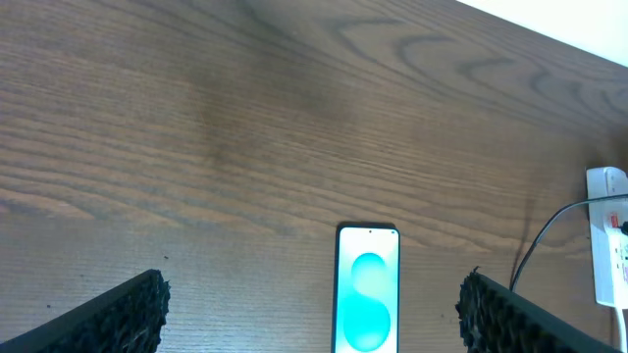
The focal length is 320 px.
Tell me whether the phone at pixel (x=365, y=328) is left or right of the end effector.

It's right for the phone at pixel (x=365, y=328).

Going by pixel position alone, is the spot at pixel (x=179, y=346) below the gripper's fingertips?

Yes.

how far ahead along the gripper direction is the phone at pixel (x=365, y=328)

Approximately 16.0 centimetres.

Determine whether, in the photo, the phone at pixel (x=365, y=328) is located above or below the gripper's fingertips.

The phone at pixel (x=365, y=328) appears below the gripper's fingertips in the photo.

